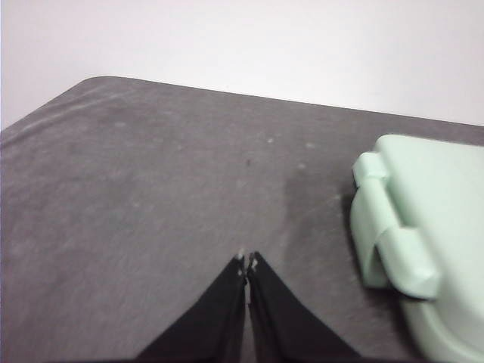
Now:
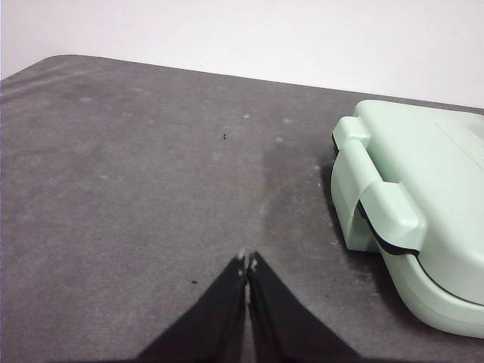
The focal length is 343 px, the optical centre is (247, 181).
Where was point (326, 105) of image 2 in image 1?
[350, 128]
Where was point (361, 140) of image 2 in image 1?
[380, 179]
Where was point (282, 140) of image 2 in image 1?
[305, 166]
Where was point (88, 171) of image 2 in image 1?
[122, 199]
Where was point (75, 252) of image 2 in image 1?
[110, 281]
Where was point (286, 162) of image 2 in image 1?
[307, 190]
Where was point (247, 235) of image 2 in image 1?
hidden
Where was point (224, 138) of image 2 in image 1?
[248, 164]
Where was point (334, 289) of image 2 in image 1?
[351, 327]
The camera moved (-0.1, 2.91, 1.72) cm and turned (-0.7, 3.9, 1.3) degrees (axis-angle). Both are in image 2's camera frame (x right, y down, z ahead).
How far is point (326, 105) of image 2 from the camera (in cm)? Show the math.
Match in image 1: (350, 128)
Lens distortion: small
Corrected for the turn = (350, 128) rotated by (0.7, -3.9, -1.3) degrees = (324, 123)
Disparity in y = 123 - 105 = 18 px
Pixels from centre = 123 - 181 = -58 px
Depth = (focal length * move down - pixels from centre * move ahead) / disparity = (343 * 2.91 - (-58) * 1.72) / 18 = (998.13 - (-99.76)) / 18 = 1097.89 / 18 = 61.0 cm
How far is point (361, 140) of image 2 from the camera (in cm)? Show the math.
Match in image 1: (380, 179)
Lens distortion: small
Corrected for the turn = (380, 179) rotated by (0.7, -3.9, -1.3) degrees = (354, 172)
Disparity in y = 172 - 140 = 32 px
Pixels from centre = 172 - 181 = -9 px
Depth = (focal length * move down - pixels from centre * move ahead) / disparity = (343 * 2.91 - (-9) * 1.72) / 32 = (998.13 - (-15.48)) / 32 = 1013.61 / 32 = 31.7 cm
